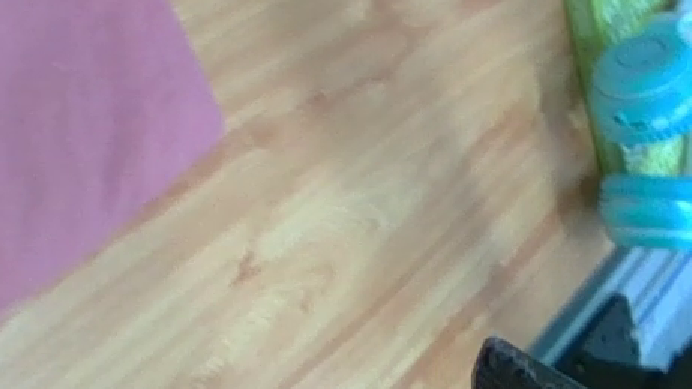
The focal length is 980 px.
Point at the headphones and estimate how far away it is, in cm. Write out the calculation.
Location: (659, 69)
Edge pixels: (650, 21), (668, 249)
Span in pixels = √((668 - 650)² + (249 - 21)²) = 229 px
Actual span ≈ 16.5 cm
Distance from the camera = focal length · actual span / span in pixels = 980 · 16.5 / 229 = 70.6 cm
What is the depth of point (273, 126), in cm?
54.0
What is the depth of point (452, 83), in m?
0.647
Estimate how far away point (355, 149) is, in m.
0.586
